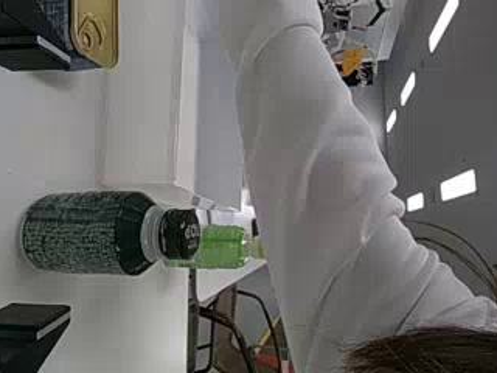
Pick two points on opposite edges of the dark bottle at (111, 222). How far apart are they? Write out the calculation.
Actual span ≈ 5.8 cm
Edges: (111, 191), (111, 272)
Span in pixels = 272 − 191 = 81 px
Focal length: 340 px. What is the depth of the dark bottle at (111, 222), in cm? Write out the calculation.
Distance = focal length × actual span / span in pixels = 340 × 5.8 / 81 = 24.3 cm
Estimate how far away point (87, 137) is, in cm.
33.0
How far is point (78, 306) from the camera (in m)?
0.311
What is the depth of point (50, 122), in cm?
28.7
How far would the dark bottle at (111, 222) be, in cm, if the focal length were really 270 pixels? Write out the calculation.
Distance = focal length × actual span / span in pixels = 270 × 5.8 / 81 = 19.3 cm
